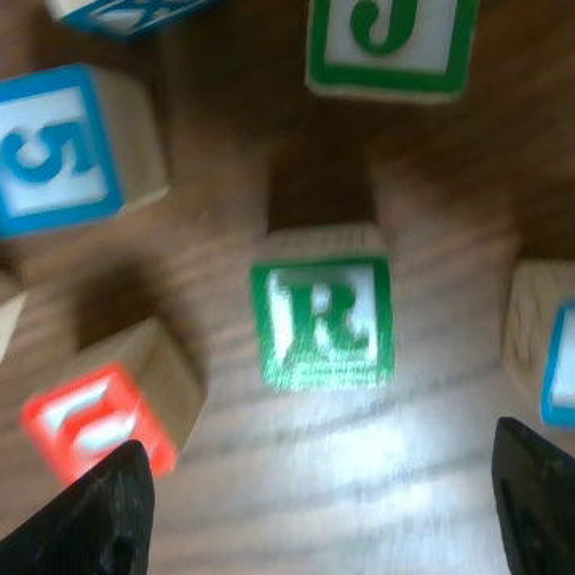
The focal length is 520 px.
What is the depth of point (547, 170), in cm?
13.0
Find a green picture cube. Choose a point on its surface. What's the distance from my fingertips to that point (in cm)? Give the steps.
Where the fingertips would meet: at (303, 475), depth ≈ 9.5 cm
Green picture cube: at (390, 47), depth ≈ 9.6 cm
Ahead = object depth - fingertip depth = 9.6 - 9.5 = 0.1 cm
Right of the fingertips ≈ 1.6 cm
Down from the fingertips ≈ -7.9 cm
Total distance = sqrt(ahead^2 + right^2 + down^2) = sqrt(0.1^2 + 1.6^2 + (-7.9)^2) = 8.1 cm
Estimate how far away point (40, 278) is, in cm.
14.7
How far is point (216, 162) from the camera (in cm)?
13.5
